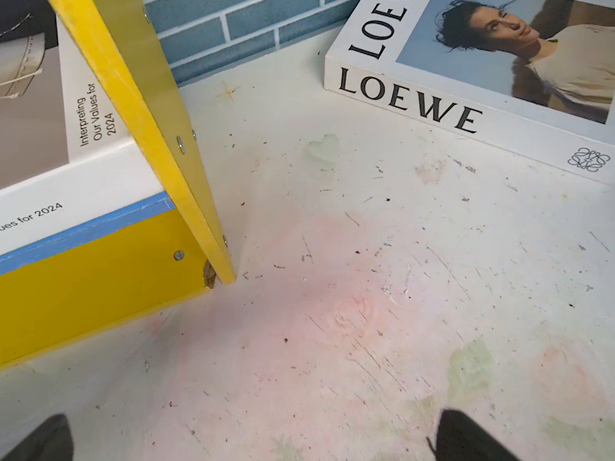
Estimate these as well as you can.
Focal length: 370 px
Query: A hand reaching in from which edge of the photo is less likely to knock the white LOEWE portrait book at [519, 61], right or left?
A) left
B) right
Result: A
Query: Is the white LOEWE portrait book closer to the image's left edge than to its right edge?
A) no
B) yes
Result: A
